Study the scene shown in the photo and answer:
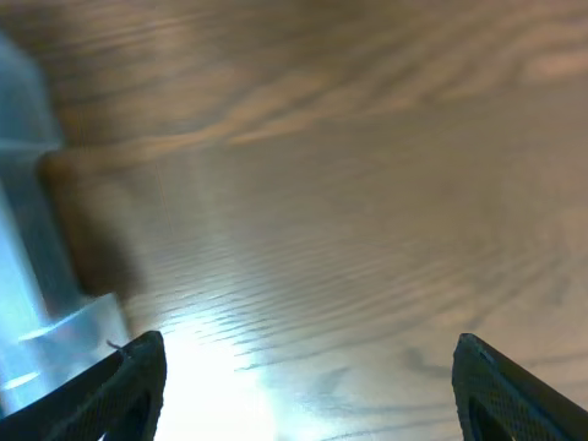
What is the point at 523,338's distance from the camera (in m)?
0.31

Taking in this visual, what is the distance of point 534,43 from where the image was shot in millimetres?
290

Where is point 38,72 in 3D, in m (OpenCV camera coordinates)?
(-0.167, -0.097, 0.265)

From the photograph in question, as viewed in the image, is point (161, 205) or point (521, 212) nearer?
point (161, 205)

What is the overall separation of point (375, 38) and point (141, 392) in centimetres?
27.1

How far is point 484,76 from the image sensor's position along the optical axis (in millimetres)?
289

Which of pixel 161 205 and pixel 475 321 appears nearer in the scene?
pixel 161 205

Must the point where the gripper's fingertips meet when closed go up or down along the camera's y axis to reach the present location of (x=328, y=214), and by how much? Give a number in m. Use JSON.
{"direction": "up", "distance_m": 0.038}

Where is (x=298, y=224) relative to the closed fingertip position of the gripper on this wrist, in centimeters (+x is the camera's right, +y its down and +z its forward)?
(0.0, -3.1, 19.3)

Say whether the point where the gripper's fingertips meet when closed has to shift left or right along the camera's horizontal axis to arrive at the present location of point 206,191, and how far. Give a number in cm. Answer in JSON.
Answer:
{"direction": "left", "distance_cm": 6.4}

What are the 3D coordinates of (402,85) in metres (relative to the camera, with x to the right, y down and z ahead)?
(0.079, -0.098, 0.285)

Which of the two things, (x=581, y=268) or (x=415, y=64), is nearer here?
(x=415, y=64)

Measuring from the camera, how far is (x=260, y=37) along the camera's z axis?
0.27 meters

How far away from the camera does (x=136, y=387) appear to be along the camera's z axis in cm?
8.6

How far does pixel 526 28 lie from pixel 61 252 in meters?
0.37

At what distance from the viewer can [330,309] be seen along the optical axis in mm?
296

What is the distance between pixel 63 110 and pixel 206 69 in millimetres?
99

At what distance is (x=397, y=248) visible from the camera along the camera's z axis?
296 millimetres

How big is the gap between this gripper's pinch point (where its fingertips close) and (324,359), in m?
0.22

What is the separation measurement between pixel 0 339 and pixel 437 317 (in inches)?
10.65

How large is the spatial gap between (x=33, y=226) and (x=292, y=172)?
0.17 m

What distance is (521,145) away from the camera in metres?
0.30

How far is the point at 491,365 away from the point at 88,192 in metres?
0.27

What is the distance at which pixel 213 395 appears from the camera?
294mm

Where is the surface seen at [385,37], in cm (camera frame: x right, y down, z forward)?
(6.6, -13.1, 28.1)
